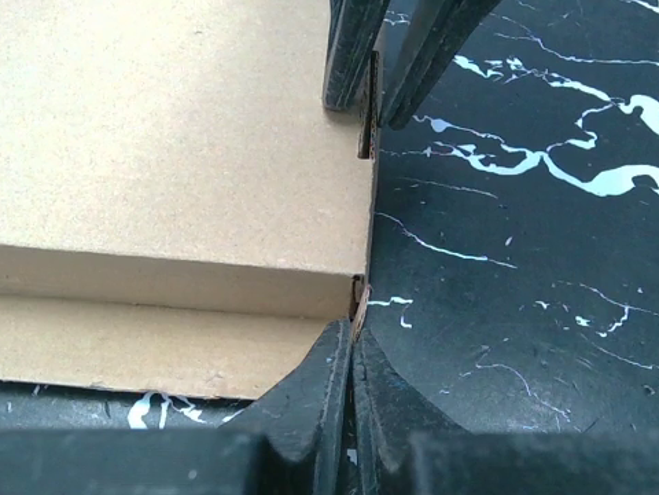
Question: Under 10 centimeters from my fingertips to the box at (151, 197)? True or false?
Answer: true

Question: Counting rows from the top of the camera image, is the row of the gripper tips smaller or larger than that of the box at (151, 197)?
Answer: larger

